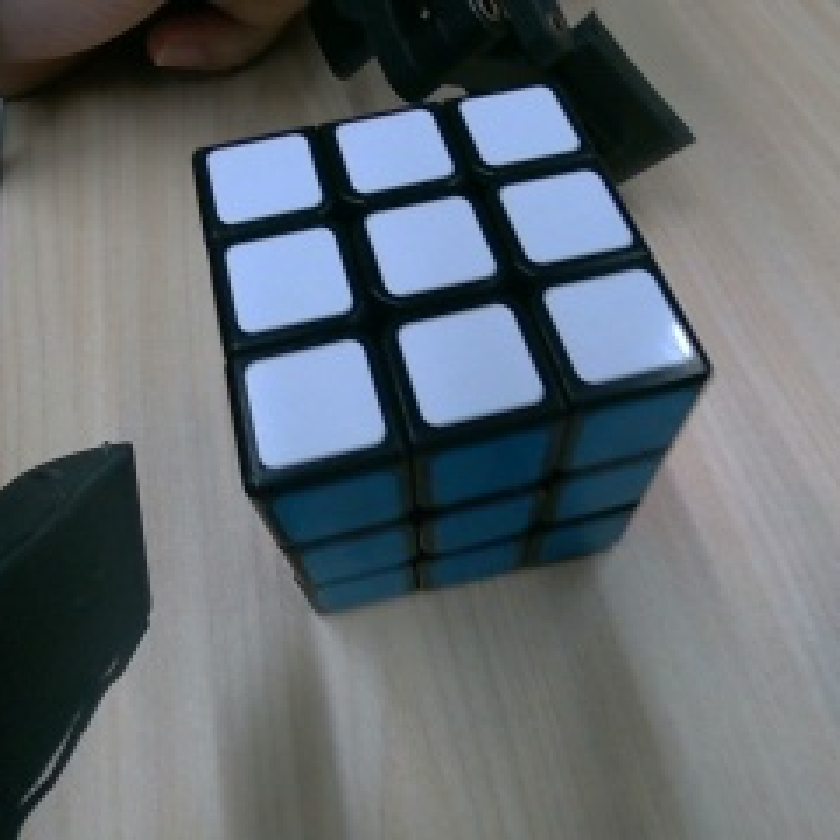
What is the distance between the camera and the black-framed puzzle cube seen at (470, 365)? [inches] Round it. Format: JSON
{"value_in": 4}
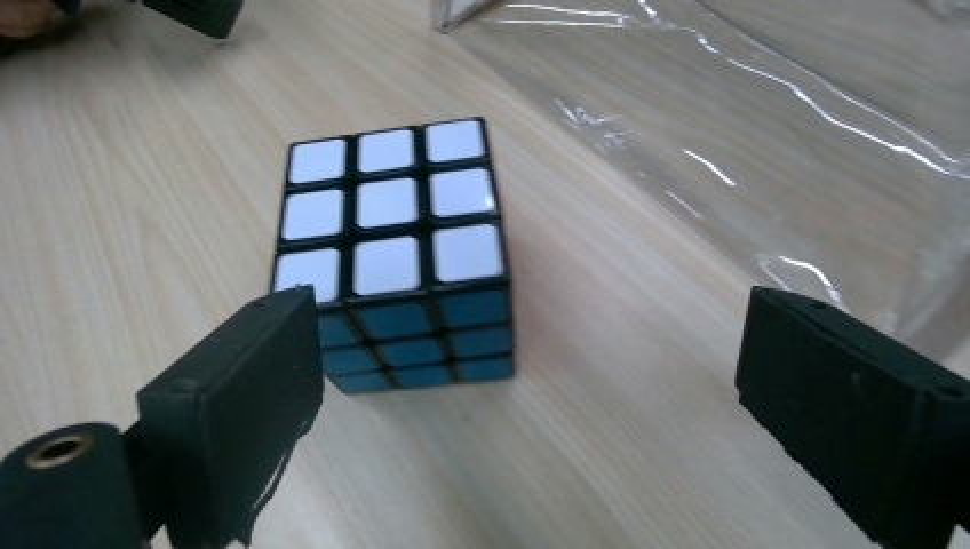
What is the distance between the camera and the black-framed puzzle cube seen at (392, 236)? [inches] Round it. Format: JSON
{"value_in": 5}
